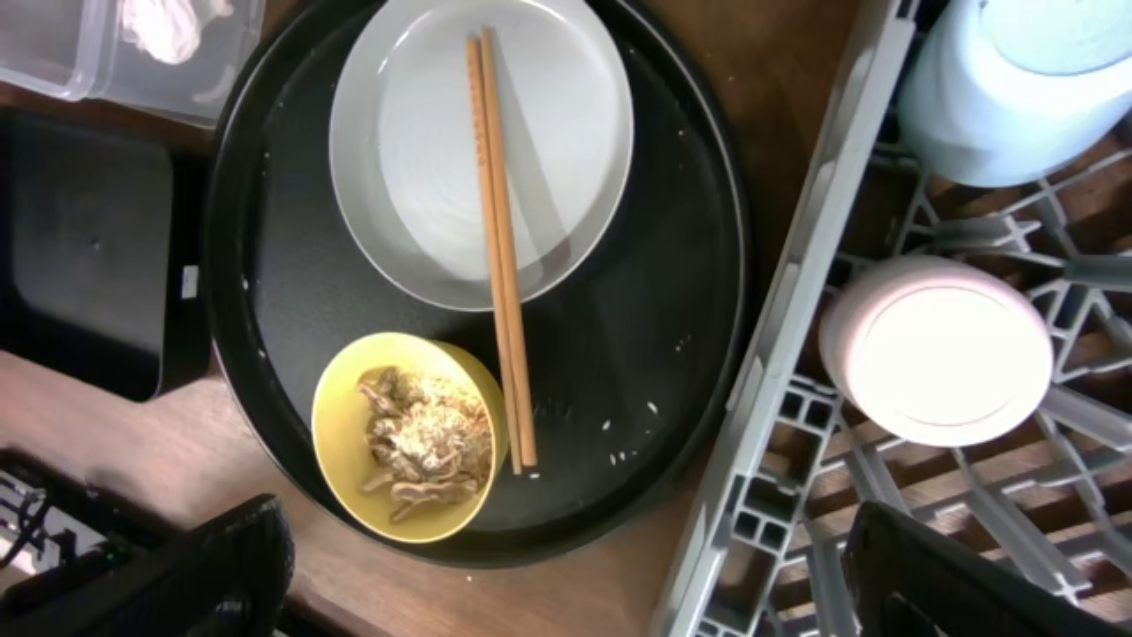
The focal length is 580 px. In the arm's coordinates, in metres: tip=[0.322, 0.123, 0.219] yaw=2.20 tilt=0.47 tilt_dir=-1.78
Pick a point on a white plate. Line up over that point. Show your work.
White plate: at (402, 138)
Where the gripper would land: (697, 349)
Error right in the image: about -0.179 m
Error up in the image: about 0.121 m
Image right, in the arm's axes = (cos(yaw), sin(yaw)) = (cos(2.20), sin(2.20)) = (-0.589, 0.808)
Image up, in the arm's axes = (-sin(yaw), cos(yaw)) = (-0.808, -0.589)
Move = error right * image right + error up * image up = -0.179 * (-0.589, 0.808) + 0.121 * (-0.808, -0.589) = (0.008, -0.216) m
New position = tip + move = (0.322, 0.123) + (0.008, -0.216) = (0.330, -0.093) m
Distance to move = sqrt(0.008^2 + (-0.216)^2) = 0.216 m
Already lined up (within 0.02 m)? 0.216 >= 0.02, so no
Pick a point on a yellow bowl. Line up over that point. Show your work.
Yellow bowl: at (382, 351)
Where the gripper would land: (697, 349)
Error right in the image: about -0.176 m
Error up in the image: about -0.006 m
Image right, in the arm's axes = (cos(yaw), sin(yaw)) = (cos(2.20), sin(2.20)) = (-0.589, 0.808)
Image up, in the arm's axes = (-sin(yaw), cos(yaw)) = (-0.808, -0.589)
Move = error right * image right + error up * image up = -0.176 * (-0.589, 0.808) + (-0.006) * (-0.808, -0.589) = (0.109, -0.139) m
New position = tip + move = (0.322, 0.123) + (0.109, -0.139) = (0.431, -0.016) m
Distance to move = sqrt(0.109^2 + (-0.139)^2) = 0.177 m
Already lined up (within 0.02 m)? 0.177 >= 0.02, so no
